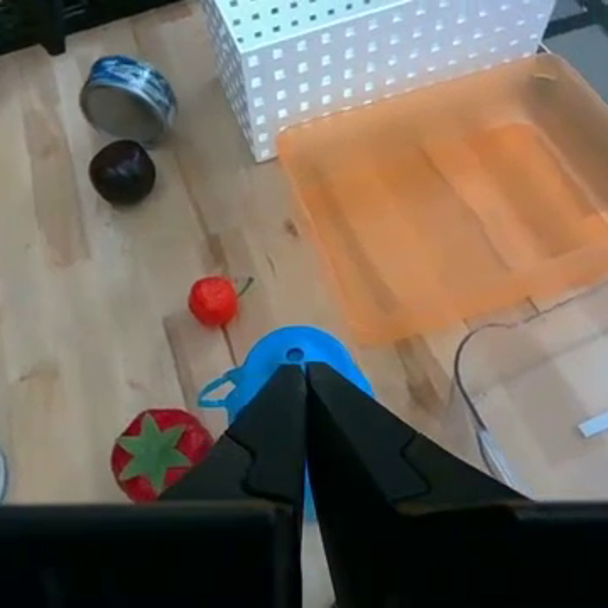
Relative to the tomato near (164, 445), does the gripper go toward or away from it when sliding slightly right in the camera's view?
away from
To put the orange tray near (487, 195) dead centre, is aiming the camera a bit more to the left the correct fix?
no
